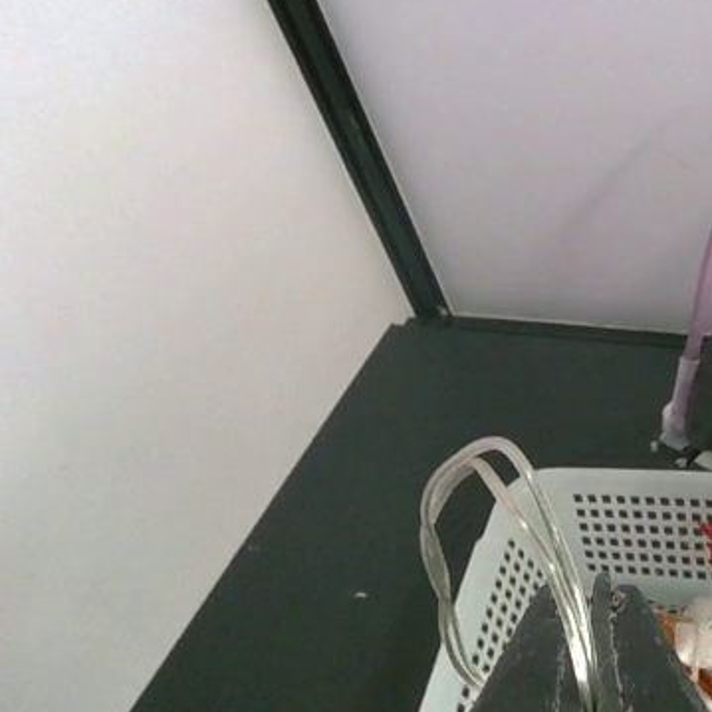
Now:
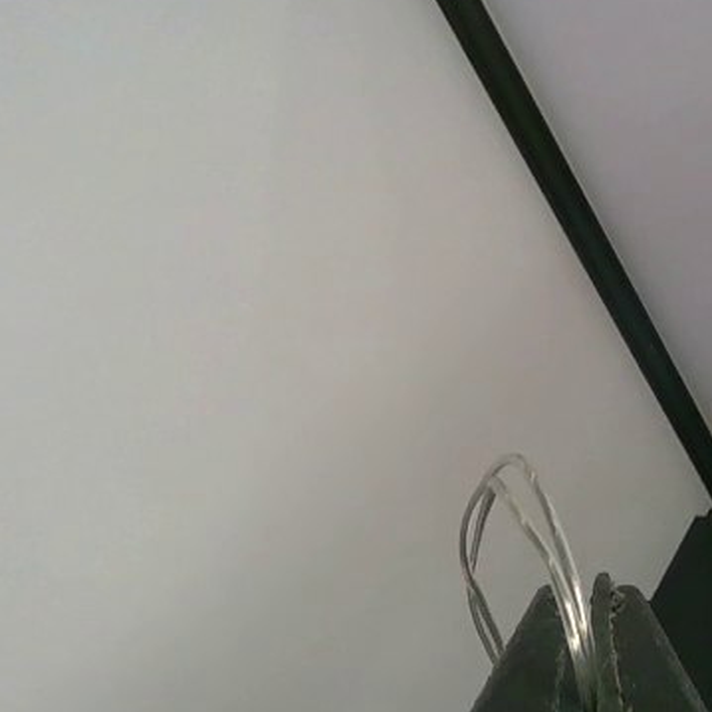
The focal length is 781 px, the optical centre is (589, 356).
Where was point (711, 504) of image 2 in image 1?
[410, 313]
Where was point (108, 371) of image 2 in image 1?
out of view
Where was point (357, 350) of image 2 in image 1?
out of view
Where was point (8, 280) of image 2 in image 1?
out of view
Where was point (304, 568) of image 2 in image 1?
out of view
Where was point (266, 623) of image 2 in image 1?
out of view
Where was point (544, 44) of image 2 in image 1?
out of view
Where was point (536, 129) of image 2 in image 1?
out of view
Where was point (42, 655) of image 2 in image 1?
out of view
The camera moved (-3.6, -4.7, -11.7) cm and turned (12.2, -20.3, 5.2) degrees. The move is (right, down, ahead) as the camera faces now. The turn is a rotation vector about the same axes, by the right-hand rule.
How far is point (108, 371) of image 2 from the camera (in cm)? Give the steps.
Same point in image 1: out of view, so can't triangulate
Estimated depth ≈ 51.7 cm
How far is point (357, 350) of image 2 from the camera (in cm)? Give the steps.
Same point in image 1: out of view, so can't triangulate
Estimated depth ≈ 66.3 cm
